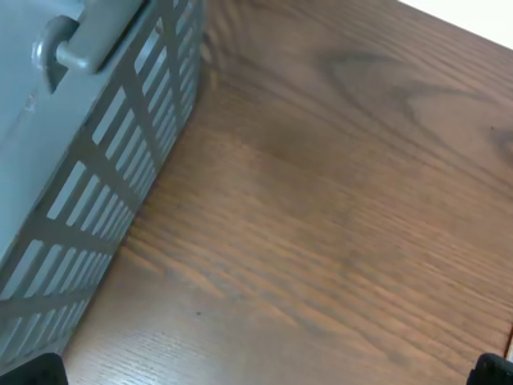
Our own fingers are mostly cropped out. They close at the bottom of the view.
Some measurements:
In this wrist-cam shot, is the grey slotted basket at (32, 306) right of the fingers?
no
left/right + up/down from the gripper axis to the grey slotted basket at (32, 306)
left: 11.2 cm and down: 4.8 cm
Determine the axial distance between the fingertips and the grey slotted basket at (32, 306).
9.3 cm
